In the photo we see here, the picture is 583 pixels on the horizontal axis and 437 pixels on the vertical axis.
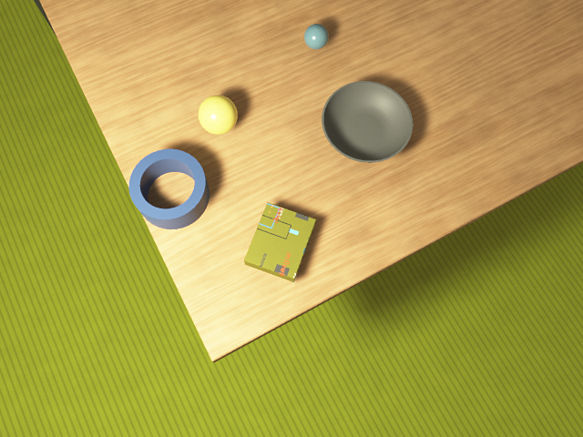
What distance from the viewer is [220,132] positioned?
78.9 centimetres

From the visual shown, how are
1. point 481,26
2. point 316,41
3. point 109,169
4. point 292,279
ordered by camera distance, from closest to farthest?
point 292,279 → point 316,41 → point 481,26 → point 109,169

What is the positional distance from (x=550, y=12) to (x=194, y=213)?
0.699 m

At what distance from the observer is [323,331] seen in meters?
1.571

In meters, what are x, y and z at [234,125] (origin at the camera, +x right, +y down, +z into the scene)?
(-0.086, -0.141, 0.797)

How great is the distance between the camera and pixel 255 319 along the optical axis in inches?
28.79

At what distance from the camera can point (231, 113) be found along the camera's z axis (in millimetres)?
778

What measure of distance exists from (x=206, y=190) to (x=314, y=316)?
36.09 inches

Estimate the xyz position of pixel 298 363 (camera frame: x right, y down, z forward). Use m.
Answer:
(0.020, 0.425, 1.541)

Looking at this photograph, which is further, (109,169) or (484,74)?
(109,169)

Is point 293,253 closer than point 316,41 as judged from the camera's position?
Yes

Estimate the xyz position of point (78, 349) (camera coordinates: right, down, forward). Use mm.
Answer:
(-621, 382, 1538)

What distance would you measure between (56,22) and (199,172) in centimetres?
39.2

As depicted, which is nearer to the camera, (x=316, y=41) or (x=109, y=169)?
(x=316, y=41)

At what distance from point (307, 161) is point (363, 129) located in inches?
4.08

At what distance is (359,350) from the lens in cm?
155.7

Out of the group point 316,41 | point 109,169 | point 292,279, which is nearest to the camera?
point 292,279

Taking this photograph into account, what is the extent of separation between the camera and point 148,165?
74.7 cm

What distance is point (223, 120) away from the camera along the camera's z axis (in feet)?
2.535

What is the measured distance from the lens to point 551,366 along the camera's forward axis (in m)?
1.556

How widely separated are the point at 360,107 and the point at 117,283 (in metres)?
1.064

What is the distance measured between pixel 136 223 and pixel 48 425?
2.046 feet

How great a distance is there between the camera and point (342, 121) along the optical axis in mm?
826
